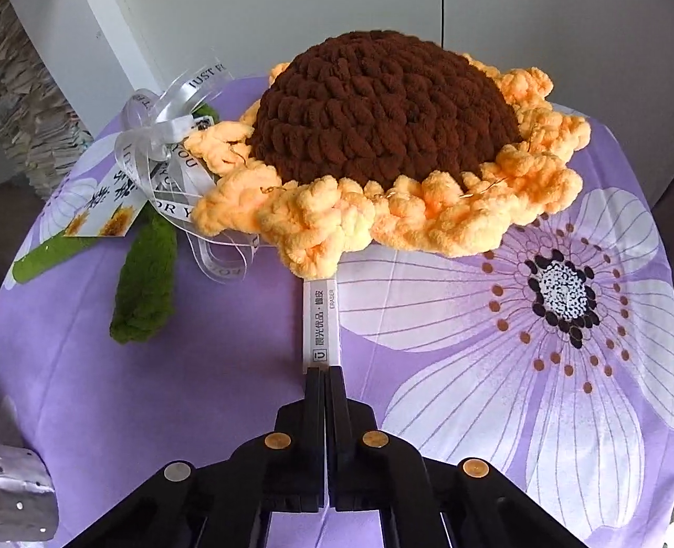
- If you measured straight from the spot at 516,112 to the spot at 388,335 with a ruler, what would you get? In inches, please. Roughly is fine. Leave out the unit.
= 5
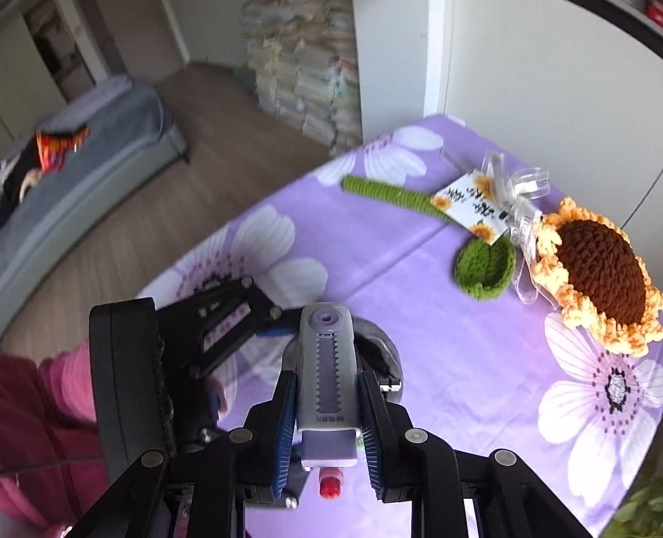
- If you measured straight from the spot at 438,302 to the spot at 476,145 with a ruler, what would you get? In inches, please. Roughly is fine. Leave out the unit.
= 12
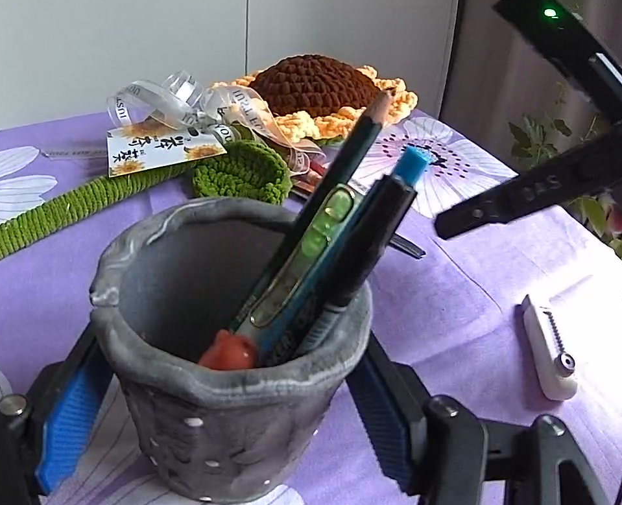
- If you measured straight from the spot at 100,476 to the spot at 13,199 with a ruler, what would you get? In inches, please. Roughly is fine. Leave out the unit.
= 10
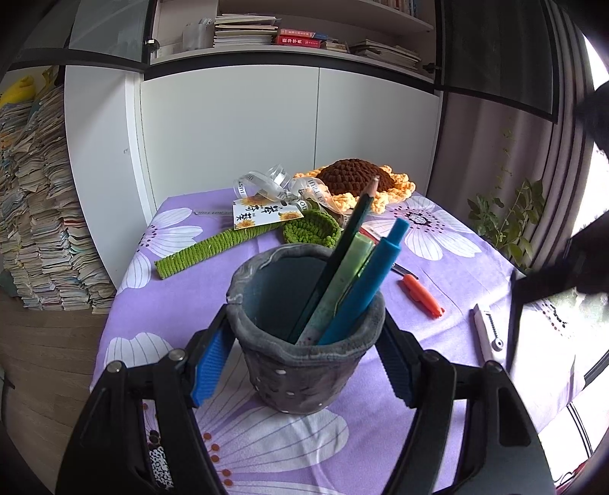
- If you measured straight from the spot at 276,251 to the spot at 445,73 with a ruler, what would you get? In inches, please. Roughly is fine. Leave out the unit.
= 41
